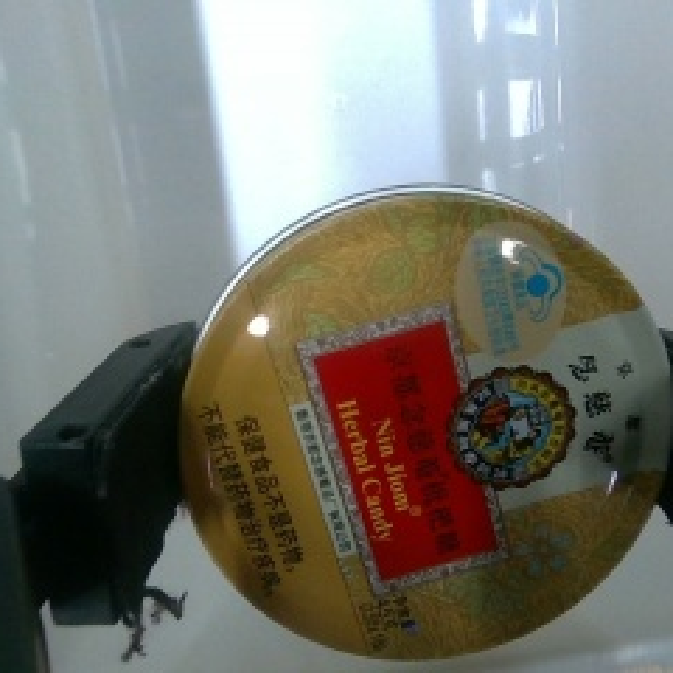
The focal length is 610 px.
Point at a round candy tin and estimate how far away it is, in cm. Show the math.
Pixel: (427, 413)
Opposite edges: (183, 423), (671, 423)
Size in the image = 671 - 183 = 488 px
Physical size: about 6.3 cm
Distance = focal length * physical size / size in the image = 610 * 6.3 / 488 = 7.9 cm
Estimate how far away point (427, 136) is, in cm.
21.2
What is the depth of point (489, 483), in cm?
7.9
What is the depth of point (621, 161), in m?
0.220
